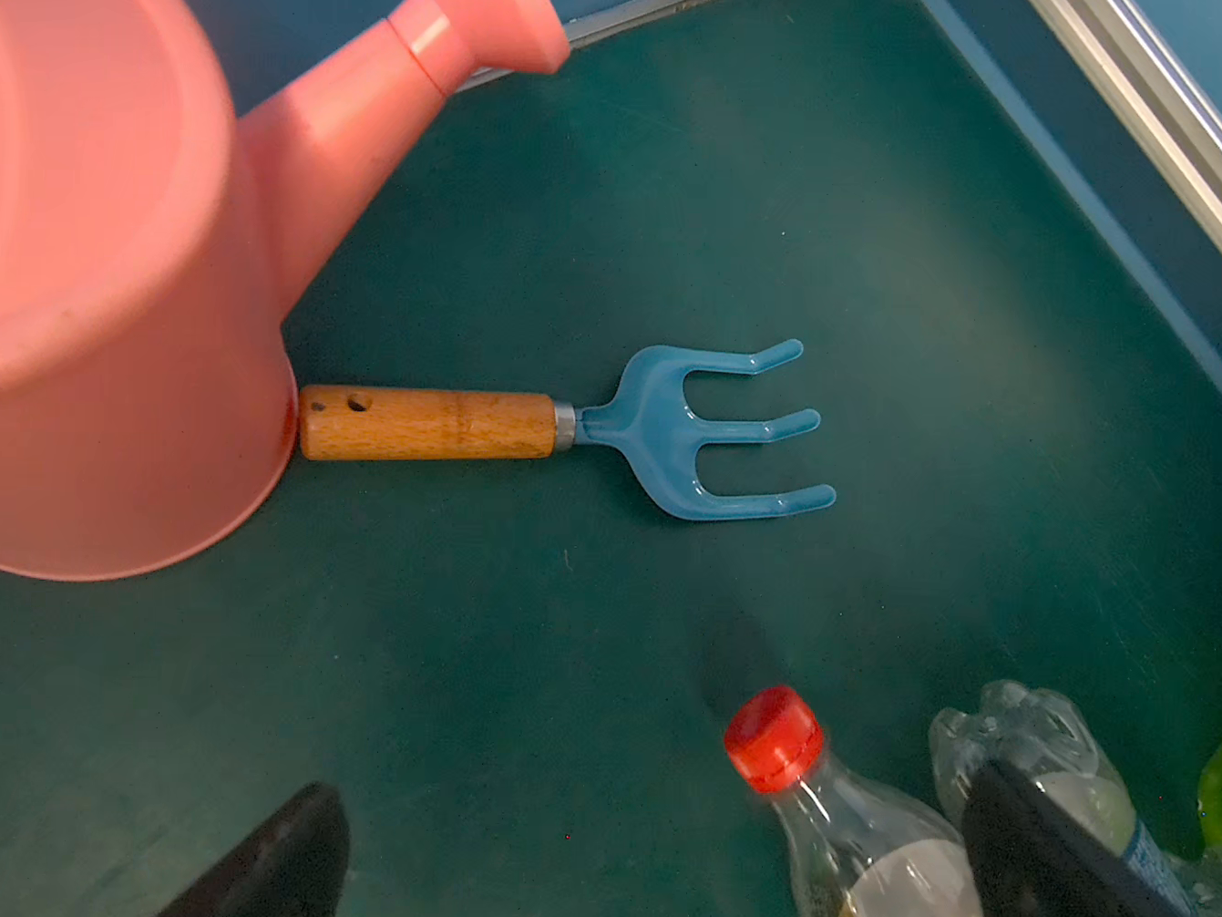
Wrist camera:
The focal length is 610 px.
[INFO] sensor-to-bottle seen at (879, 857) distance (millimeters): 187
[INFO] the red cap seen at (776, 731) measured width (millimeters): 29
